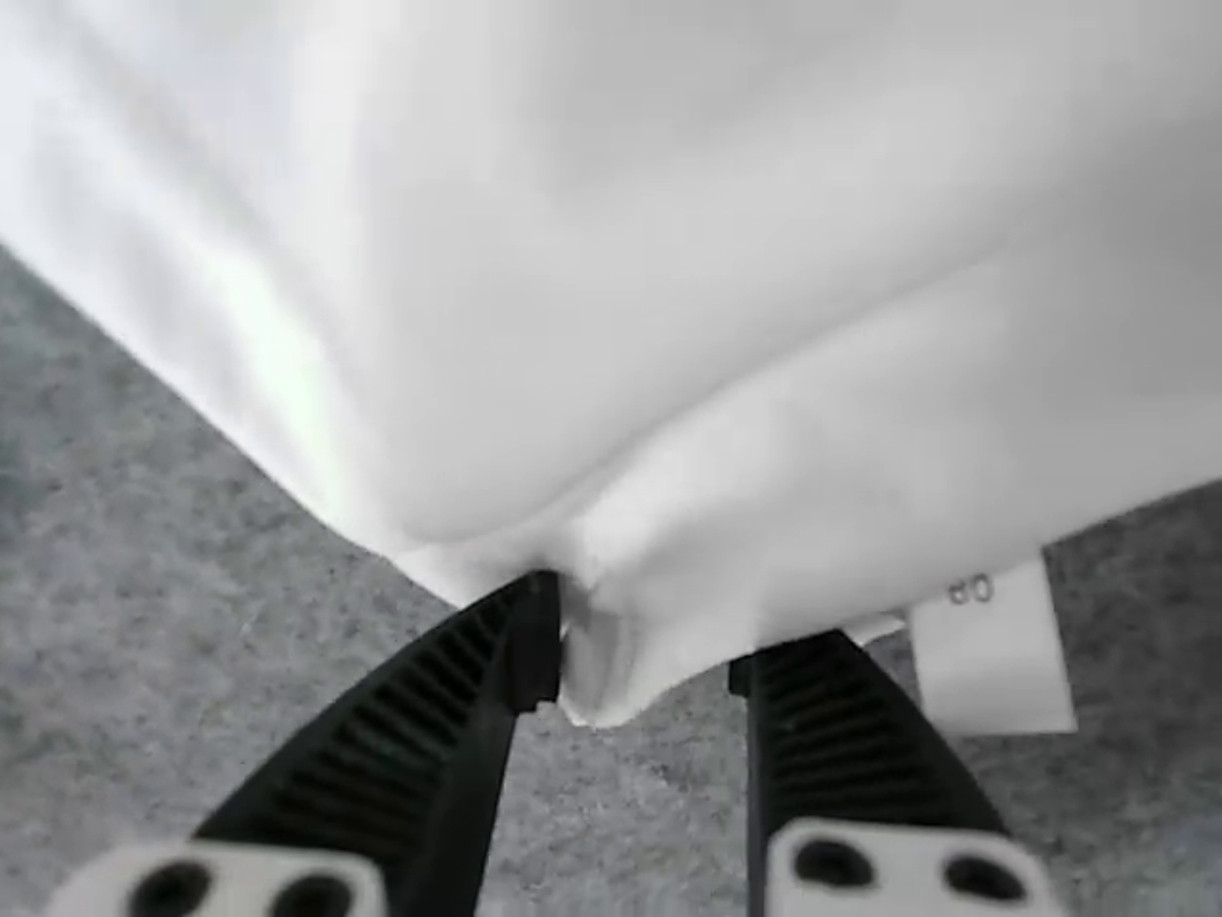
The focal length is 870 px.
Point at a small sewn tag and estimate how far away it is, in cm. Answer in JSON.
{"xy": [986, 639], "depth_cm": 11.8}
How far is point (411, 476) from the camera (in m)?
0.114
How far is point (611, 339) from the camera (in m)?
0.105
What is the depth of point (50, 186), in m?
0.096
